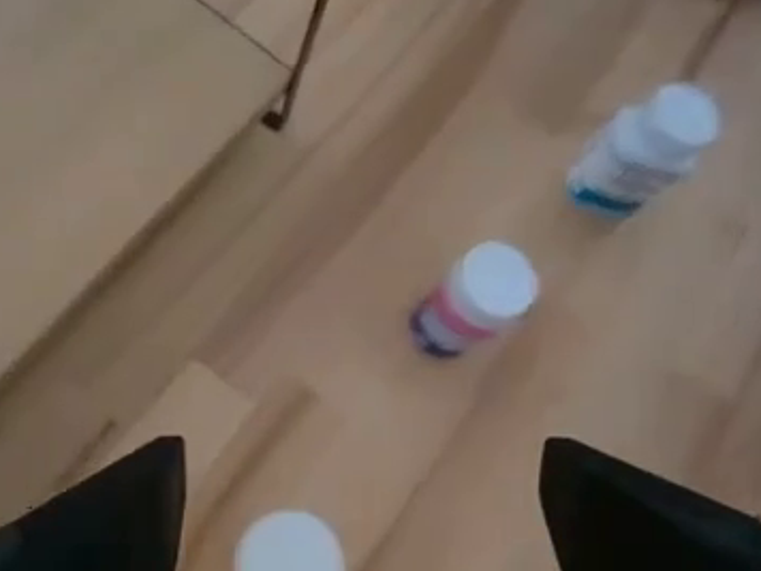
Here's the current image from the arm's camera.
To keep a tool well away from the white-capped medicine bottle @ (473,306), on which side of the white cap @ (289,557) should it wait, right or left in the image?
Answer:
left
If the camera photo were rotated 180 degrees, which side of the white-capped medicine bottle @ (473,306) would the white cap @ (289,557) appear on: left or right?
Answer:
right
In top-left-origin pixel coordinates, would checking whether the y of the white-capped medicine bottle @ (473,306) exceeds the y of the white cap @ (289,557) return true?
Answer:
no
